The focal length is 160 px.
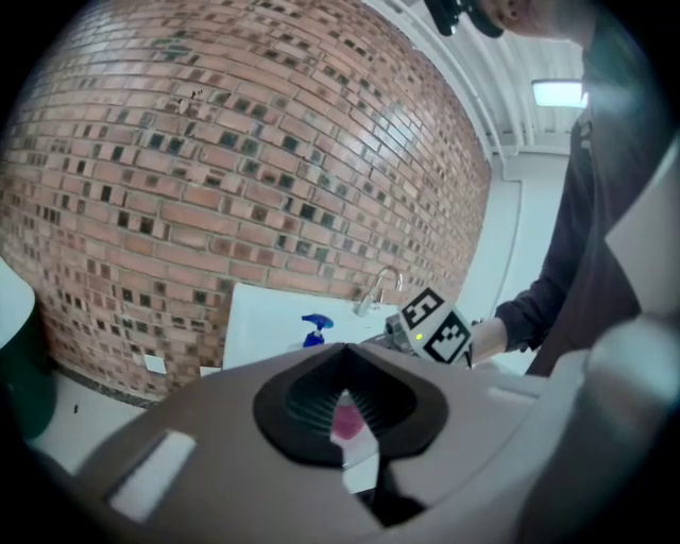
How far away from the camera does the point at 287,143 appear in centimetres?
41.1

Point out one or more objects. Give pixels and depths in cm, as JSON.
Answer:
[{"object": "dispenser", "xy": [321, 321], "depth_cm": 23.0}]

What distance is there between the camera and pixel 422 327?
15.1 cm

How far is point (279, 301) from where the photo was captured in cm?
51.7

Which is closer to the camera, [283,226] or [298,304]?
[283,226]

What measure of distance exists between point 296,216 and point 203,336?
0.552 m

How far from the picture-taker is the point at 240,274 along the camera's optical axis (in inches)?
18.47

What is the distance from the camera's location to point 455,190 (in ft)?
2.967

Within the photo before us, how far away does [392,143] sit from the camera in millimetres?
580

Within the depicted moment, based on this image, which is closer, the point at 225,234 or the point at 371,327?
the point at 225,234

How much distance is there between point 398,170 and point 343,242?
0.427 metres

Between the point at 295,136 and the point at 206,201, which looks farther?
the point at 295,136

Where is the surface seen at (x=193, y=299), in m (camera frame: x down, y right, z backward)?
(0.099, -0.477, -0.412)

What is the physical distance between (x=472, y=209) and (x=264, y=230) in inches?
61.89

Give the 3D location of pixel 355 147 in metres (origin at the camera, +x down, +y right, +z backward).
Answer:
(-0.454, 0.056, -0.514)

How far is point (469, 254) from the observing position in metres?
1.295

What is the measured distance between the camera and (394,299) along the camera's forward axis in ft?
2.884

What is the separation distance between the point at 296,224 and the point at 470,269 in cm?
173.9
